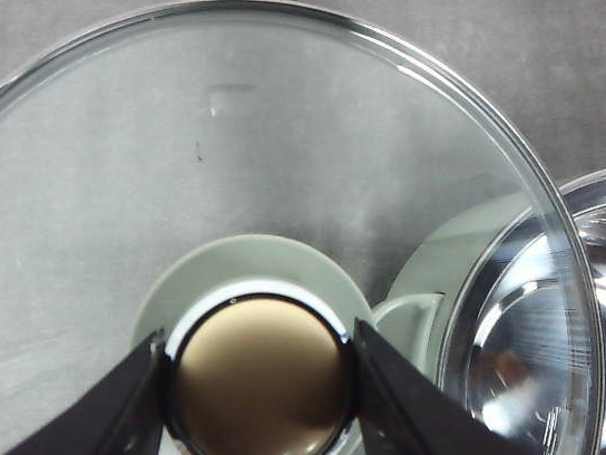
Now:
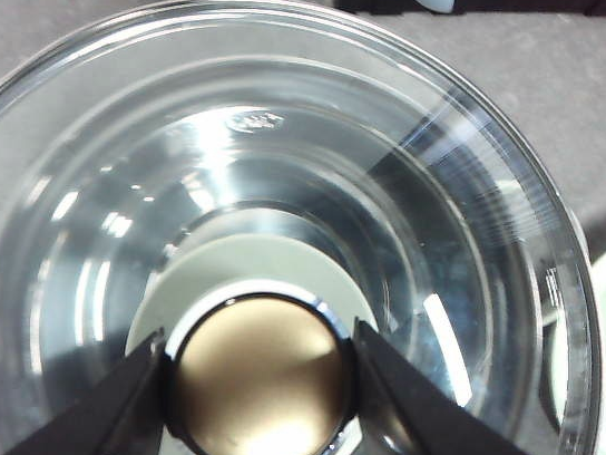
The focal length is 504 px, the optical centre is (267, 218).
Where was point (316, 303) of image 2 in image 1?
moved
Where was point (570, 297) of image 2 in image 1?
out of view
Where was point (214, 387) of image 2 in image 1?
moved
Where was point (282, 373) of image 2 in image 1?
moved
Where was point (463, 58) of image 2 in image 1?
out of view
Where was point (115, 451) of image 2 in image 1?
on the gripper
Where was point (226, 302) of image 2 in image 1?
moved
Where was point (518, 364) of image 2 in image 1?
out of view
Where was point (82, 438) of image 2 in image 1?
on the gripper
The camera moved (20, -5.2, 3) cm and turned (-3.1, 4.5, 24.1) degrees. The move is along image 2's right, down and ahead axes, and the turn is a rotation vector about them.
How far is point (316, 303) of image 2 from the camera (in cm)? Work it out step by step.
Match in image 1: it moved, so can't triangulate
Estimated depth ≈ 9.8 cm
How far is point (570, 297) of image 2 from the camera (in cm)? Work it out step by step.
Match in image 1: out of view, so can't triangulate
Estimated depth ≈ 18.1 cm
